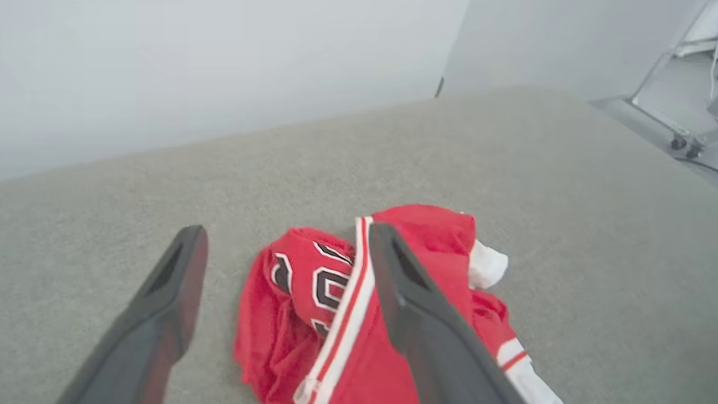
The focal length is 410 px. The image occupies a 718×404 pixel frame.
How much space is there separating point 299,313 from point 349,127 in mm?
279

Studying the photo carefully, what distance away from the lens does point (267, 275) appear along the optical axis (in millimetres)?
287

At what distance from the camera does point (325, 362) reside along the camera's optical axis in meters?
0.226

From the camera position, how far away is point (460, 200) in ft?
1.391

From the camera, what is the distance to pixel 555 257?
400 mm

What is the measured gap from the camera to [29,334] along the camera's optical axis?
253 mm

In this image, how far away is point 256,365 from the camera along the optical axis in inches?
10.25

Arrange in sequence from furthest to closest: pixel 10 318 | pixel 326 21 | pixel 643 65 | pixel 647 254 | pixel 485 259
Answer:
pixel 643 65 > pixel 326 21 > pixel 647 254 > pixel 485 259 > pixel 10 318

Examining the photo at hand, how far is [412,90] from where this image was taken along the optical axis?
31.24 inches

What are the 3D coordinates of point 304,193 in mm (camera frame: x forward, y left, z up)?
(391, 52, 8)

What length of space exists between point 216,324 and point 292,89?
0.434m

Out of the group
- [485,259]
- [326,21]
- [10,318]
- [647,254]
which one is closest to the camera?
[10,318]

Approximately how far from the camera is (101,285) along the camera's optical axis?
0.940ft

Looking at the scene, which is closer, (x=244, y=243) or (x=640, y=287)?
(x=244, y=243)

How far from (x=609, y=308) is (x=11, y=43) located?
62.9 centimetres

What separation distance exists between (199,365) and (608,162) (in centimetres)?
51.0

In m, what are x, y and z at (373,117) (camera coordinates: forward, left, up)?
(0.516, -0.018, 0.107)

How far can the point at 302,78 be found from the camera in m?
0.621

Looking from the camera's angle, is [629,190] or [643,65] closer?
[629,190]

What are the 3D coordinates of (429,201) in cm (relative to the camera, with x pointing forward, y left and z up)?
(41.4, -6.7, 0.2)

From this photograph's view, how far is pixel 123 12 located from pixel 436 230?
0.408 metres

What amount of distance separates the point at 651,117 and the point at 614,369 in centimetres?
138.4

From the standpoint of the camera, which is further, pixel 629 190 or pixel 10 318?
pixel 629 190
